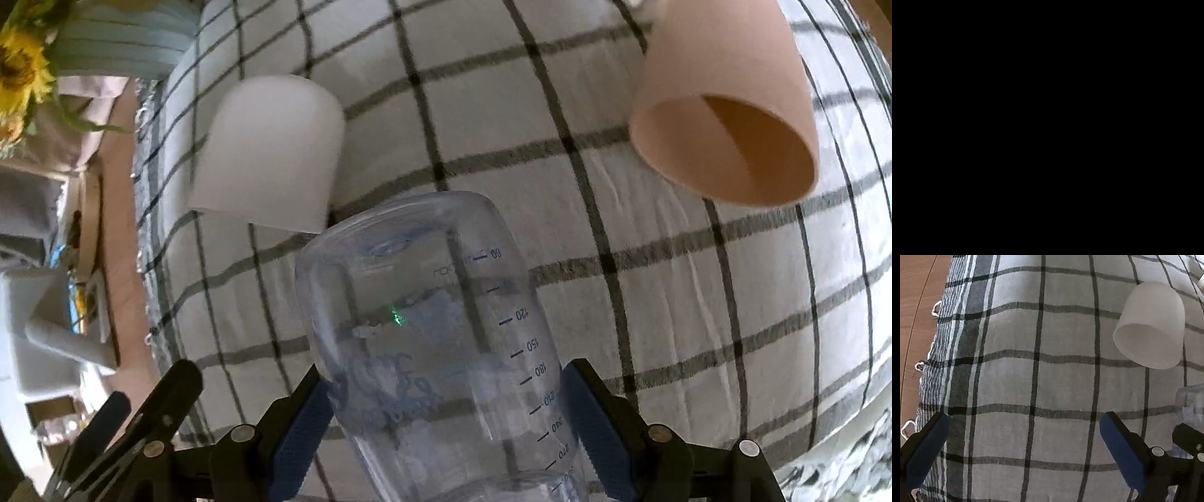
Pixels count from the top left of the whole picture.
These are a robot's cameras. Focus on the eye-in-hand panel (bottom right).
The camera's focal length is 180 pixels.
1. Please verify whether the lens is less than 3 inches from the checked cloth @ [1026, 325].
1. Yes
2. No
2. No
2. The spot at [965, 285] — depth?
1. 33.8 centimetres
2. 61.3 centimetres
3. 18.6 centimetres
3. 18.6 centimetres
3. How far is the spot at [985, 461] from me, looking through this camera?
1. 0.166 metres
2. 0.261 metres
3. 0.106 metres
1. 0.166 metres
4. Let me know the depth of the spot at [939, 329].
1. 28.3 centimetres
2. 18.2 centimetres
2. 18.2 centimetres
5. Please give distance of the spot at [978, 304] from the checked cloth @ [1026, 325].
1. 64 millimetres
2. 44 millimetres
1. 64 millimetres
